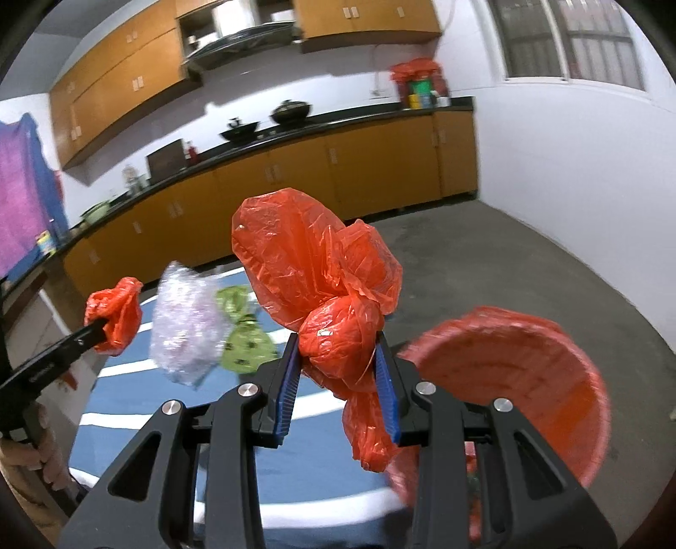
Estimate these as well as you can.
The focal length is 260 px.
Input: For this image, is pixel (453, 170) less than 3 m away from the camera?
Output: yes
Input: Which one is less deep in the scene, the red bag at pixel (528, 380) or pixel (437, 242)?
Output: the red bag at pixel (528, 380)
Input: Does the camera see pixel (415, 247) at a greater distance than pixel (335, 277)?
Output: yes
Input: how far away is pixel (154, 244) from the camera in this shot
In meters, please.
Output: 1.64 m
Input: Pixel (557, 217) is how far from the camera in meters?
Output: 1.10 m
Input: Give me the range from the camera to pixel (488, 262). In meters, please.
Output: 1.20 m
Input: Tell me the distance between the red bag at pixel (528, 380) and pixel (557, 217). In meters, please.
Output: 1.38 m
